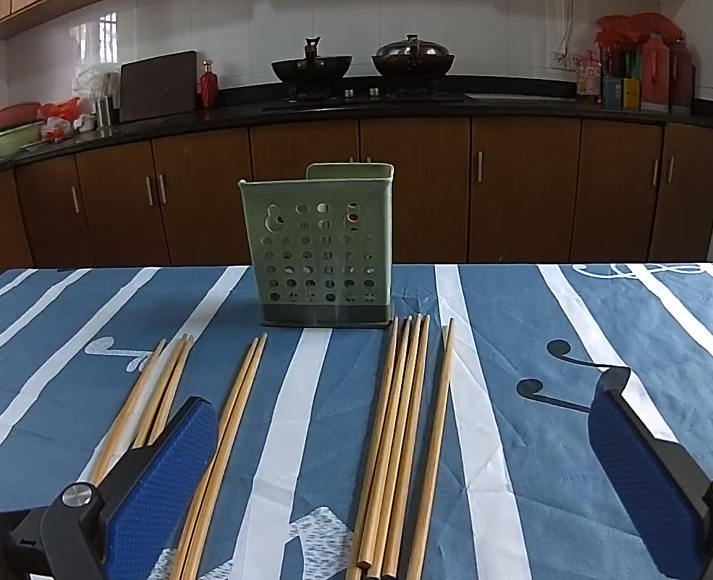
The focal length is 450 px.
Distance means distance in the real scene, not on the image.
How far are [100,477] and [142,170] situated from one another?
59.15 inches

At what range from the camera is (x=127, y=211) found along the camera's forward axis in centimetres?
157.0

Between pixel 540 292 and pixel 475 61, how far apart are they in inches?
67.85

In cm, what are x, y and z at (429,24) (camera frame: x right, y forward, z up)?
(30.4, 174.0, 119.0)

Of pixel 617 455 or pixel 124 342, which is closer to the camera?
pixel 617 455

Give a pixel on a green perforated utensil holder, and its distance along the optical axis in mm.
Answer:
(323, 245), 394 mm

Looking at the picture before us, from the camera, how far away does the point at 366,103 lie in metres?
1.45

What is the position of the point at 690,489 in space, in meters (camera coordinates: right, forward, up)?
(0.060, 0.060, -0.038)

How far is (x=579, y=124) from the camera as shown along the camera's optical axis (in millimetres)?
1379

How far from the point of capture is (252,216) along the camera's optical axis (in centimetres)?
38.6

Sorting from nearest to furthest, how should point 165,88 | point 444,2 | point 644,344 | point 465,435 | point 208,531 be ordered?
point 208,531, point 465,435, point 644,344, point 444,2, point 165,88

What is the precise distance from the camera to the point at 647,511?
0.227 ft

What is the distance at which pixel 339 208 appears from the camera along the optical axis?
0.37 meters

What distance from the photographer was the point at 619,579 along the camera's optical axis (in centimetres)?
17.0

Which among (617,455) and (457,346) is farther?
(457,346)

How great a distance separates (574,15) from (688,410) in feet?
6.95

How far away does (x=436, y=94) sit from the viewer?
64.29 inches

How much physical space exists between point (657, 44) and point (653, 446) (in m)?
2.05
